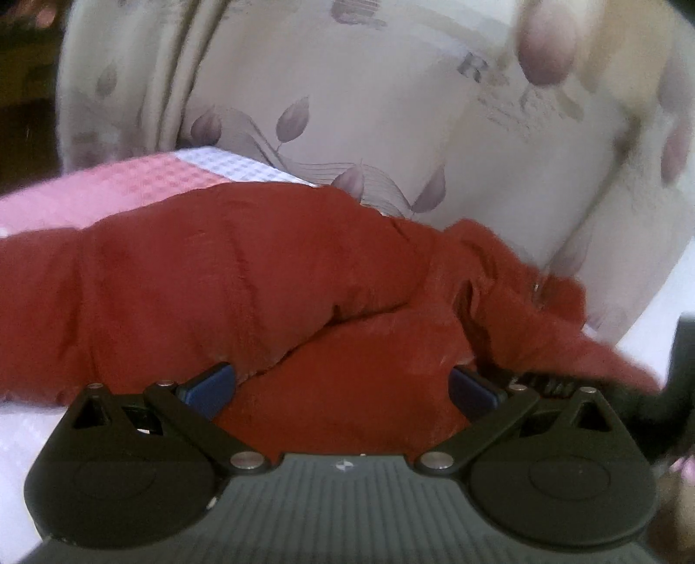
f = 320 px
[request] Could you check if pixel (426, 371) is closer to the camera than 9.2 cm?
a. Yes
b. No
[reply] b.
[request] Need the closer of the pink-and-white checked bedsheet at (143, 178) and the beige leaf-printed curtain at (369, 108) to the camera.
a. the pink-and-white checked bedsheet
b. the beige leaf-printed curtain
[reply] a.
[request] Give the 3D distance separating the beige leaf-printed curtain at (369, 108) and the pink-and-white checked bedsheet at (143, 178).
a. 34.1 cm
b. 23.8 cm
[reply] a.
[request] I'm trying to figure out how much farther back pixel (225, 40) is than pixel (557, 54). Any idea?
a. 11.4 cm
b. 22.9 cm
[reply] a.
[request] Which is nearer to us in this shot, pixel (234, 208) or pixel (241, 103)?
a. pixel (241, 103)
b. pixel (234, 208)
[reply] b.
